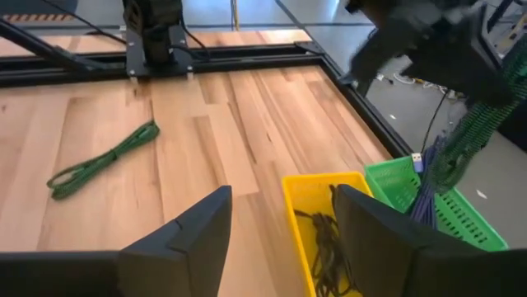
The yellow basket at (x=314, y=193), left of the hand or right of it?
right
What forward advance puts the fingertips level with the yellow basket at (x=314, y=193) in m? Digits only.
0.224
